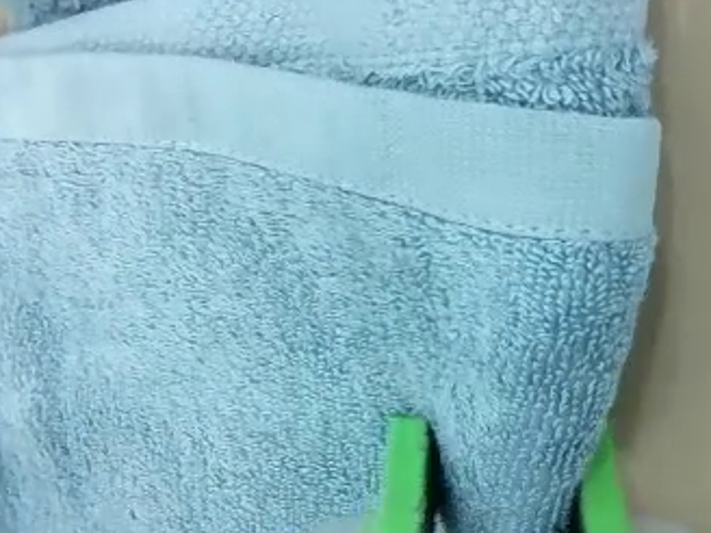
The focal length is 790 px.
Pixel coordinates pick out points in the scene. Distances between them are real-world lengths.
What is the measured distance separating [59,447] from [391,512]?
98mm

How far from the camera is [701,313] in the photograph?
0.134 meters

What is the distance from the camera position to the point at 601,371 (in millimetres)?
117

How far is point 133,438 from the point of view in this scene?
0.552ft

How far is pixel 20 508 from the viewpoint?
0.601ft

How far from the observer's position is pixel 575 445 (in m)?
0.121

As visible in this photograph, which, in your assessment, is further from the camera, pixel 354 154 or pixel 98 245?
pixel 98 245

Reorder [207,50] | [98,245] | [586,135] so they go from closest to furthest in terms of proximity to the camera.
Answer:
[586,135]
[207,50]
[98,245]

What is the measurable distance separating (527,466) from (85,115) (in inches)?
4.25

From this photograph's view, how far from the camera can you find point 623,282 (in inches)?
4.43

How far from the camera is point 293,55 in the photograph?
0.424 feet

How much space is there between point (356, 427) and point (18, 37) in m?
0.111

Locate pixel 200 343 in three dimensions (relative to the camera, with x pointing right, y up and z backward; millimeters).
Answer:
(-31, -15, -154)

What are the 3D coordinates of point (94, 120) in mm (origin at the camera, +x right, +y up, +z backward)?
(-53, 29, -151)

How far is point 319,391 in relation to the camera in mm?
146

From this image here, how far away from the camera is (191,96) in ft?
0.458

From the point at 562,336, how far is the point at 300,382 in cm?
5.4

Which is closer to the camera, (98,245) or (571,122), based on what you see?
(571,122)

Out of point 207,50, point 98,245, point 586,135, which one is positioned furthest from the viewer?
point 98,245

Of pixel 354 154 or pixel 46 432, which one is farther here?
pixel 46 432

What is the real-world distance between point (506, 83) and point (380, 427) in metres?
0.067

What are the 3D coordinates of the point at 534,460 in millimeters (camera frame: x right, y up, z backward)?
(28, -32, -122)

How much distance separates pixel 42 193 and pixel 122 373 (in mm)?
42
